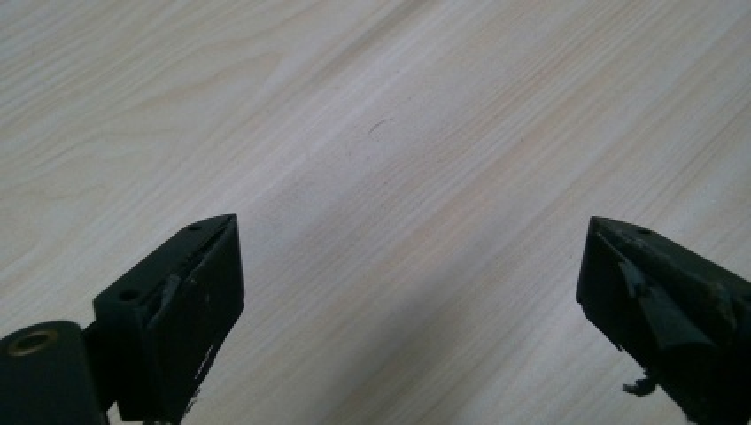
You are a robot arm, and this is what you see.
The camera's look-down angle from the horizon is 73°.
